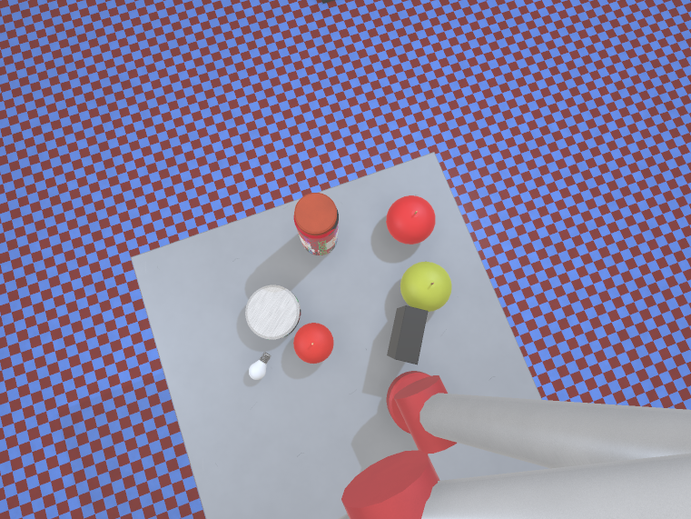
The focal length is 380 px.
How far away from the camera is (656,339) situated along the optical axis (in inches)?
55.16

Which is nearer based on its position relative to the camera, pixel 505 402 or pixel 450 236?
pixel 505 402

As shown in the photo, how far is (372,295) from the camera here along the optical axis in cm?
64.1

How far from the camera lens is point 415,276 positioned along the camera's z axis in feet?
1.909

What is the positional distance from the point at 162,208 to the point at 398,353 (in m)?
1.211

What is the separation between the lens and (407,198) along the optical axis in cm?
60.8

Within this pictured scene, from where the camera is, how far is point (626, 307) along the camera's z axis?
1419 mm

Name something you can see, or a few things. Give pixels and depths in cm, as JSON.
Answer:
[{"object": "can", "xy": [272, 312], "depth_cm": 59.7}, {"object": "jar", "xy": [317, 223], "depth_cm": 50.8}, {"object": "bulb", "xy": [259, 367], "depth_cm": 59.2}, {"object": "box", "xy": [407, 334], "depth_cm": 55.1}]

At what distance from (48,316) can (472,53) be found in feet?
6.247

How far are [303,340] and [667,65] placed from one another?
1.949 m

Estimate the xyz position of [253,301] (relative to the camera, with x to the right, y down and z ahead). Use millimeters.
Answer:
(-143, 66, 599)

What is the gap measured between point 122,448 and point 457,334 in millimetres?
1250

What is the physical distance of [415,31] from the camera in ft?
5.243

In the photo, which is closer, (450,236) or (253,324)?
(253,324)

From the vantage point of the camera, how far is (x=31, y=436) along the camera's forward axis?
4.193 ft

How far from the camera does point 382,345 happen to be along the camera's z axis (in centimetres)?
62.7

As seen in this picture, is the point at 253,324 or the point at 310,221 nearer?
the point at 310,221

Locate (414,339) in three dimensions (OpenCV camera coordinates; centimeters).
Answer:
(9.9, 11.4, 55.0)
